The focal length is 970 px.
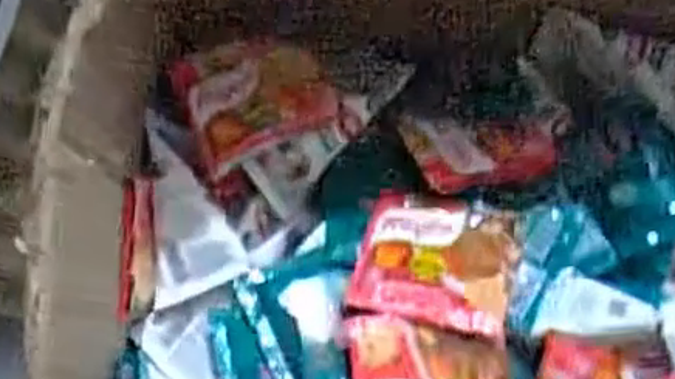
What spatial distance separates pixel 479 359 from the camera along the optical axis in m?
0.481

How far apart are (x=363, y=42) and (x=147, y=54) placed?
0.375ft

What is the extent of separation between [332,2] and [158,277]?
0.567ft

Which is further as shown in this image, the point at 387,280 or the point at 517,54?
the point at 517,54

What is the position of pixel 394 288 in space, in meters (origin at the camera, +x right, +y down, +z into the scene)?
(0.028, 0.049, 0.487)

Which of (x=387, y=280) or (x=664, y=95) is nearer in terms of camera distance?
(x=387, y=280)

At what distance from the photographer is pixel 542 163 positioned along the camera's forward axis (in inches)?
21.01

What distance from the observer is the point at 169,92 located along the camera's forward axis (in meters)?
0.516

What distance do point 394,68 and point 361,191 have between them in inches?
2.66

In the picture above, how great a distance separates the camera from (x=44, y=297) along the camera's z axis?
1.213 ft

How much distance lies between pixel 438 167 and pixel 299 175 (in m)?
0.074

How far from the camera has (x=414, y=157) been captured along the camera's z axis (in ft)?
1.696

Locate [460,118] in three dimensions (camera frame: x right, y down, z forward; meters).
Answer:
(0.067, -0.039, 0.542)

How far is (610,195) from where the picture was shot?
0.524 meters

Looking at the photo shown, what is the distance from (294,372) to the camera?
48.9 centimetres

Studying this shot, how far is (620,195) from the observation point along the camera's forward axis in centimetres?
52.2

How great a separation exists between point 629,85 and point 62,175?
31.7 cm

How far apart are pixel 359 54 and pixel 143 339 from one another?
0.629ft

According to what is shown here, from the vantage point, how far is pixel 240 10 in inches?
20.24

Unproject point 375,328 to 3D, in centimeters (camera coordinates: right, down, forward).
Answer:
(1.8, 6.8, 47.5)
